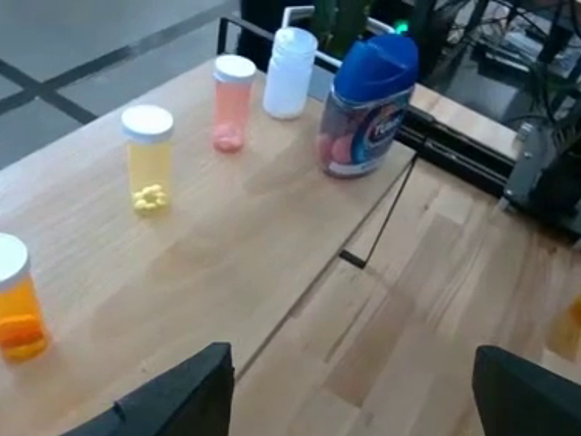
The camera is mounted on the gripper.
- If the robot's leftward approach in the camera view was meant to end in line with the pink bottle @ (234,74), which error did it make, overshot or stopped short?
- stopped short
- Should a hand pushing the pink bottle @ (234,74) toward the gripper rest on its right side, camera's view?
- no
